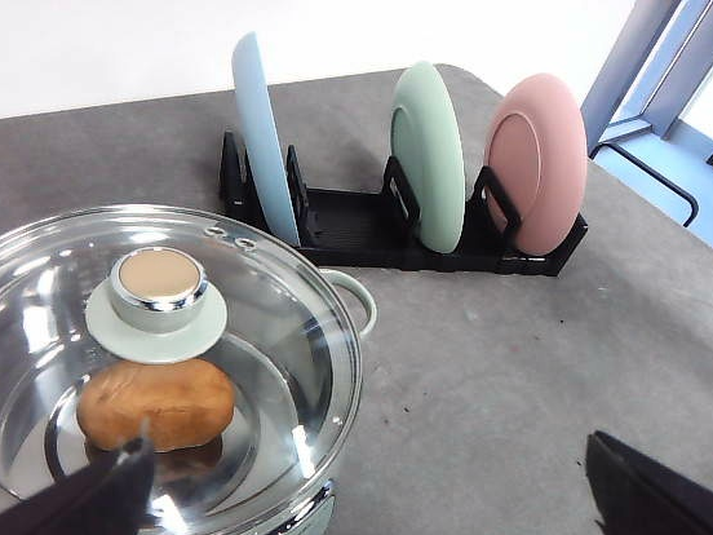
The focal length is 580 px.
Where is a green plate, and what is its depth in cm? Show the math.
Location: (425, 138)
Edges: (410, 69), (447, 252)
Apparent size = sqrt((447 - 410)^2 + (252 - 69)^2) = 187 px
Physical size: about 19.0 cm
Depth = focal length * physical size / apparent size = 580 * 19.0 / 187 = 58.9 cm
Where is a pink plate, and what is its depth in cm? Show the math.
Location: (536, 141)
Edges: (514, 88), (568, 232)
Apparent size = sqrt((568 - 514)^2 + (232 - 88)^2) = 154 px
Physical size: about 16.4 cm
Depth = focal length * physical size / apparent size = 580 * 16.4 / 154 = 61.8 cm
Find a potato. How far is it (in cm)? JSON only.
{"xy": [177, 403], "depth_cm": 36.5}
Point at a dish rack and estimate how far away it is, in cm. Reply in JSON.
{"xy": [348, 229], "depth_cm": 67.6}
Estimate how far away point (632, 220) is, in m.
0.885
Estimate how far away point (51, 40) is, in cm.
64.3
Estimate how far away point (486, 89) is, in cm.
109.2
